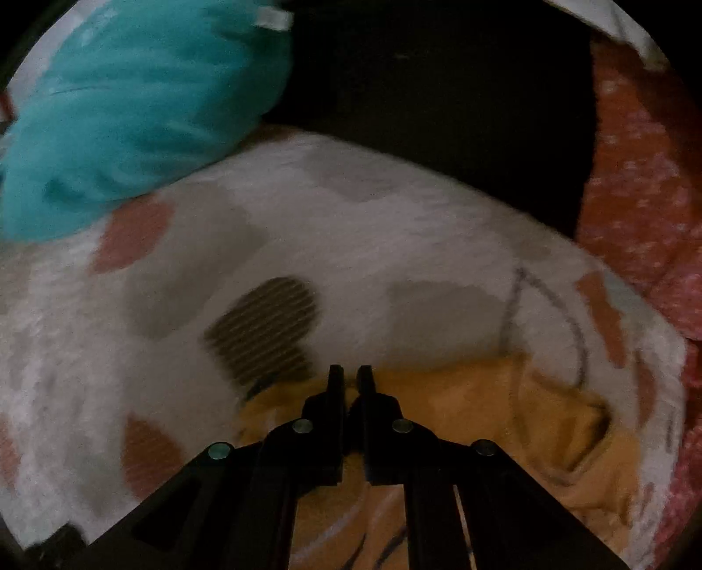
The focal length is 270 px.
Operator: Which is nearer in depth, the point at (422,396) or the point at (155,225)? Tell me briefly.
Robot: The point at (422,396), it seems.
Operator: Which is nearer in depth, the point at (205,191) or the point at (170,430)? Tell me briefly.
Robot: The point at (170,430), it seems.
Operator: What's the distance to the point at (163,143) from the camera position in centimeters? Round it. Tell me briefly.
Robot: Close to 15 centimeters.
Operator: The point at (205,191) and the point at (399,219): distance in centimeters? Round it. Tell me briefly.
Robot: Around 17 centimeters.
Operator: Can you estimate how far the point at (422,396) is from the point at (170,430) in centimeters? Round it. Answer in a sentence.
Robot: I get 15 centimeters.
